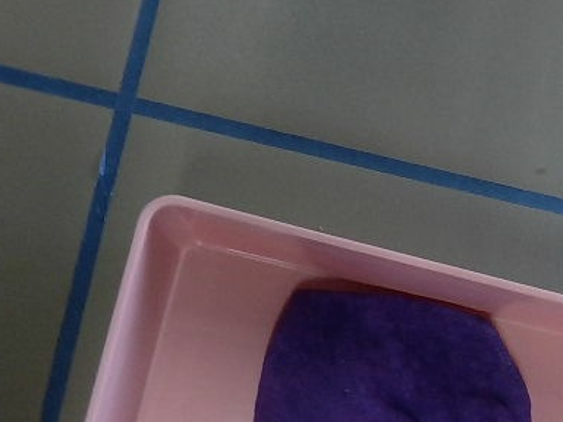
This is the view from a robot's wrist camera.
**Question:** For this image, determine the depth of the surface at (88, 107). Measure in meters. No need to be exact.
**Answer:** 0.41 meters.

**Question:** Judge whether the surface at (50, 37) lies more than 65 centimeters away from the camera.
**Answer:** No.

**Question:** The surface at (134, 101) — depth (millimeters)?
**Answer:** 417 millimeters.

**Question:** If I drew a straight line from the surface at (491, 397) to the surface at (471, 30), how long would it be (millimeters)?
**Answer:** 233 millimeters.

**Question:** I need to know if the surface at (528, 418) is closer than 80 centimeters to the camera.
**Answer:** Yes.

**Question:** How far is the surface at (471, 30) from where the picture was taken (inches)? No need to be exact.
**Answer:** 17 inches.

